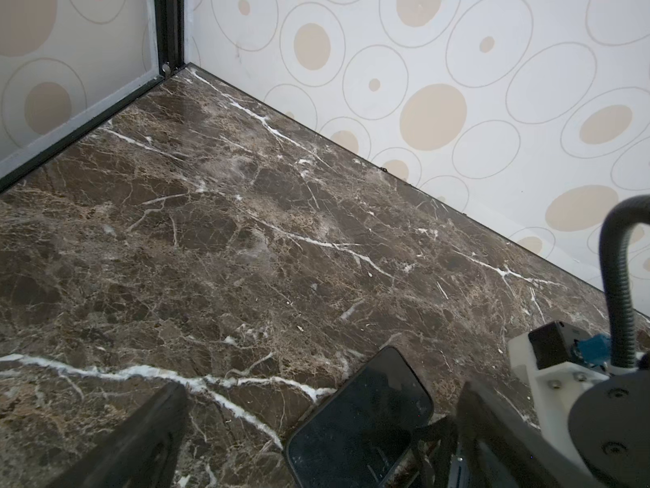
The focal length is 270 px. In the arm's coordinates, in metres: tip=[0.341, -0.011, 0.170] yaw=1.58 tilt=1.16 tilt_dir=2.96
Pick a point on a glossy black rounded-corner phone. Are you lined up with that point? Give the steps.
Glossy black rounded-corner phone: at (359, 418)
Spot straight below the gripper: (235, 441)
Offset right in the image: about 0.103 m
Offset up in the image: about 0.017 m
Image right, in the arm's axes = (cos(yaw), sin(yaw)) = (cos(1.58), sin(1.58)) = (-0.009, 1.000)
Image up, in the arm's axes = (-sin(yaw), cos(yaw)) = (-1.000, -0.009)
Move = offset right * image right + offset up * image up = 0.103 * (-0.009, 1.000) + 0.017 * (-1.000, -0.009) = (-0.018, 0.103) m
Goal = tip + move = (0.341, -0.011) + (-0.018, 0.103) = (0.323, 0.092) m
Length of the move = sqrt((-0.018)^2 + 0.103^2) = 0.105 m
Lined up (within 0.02 m)? 0.105 >= 0.02, so no
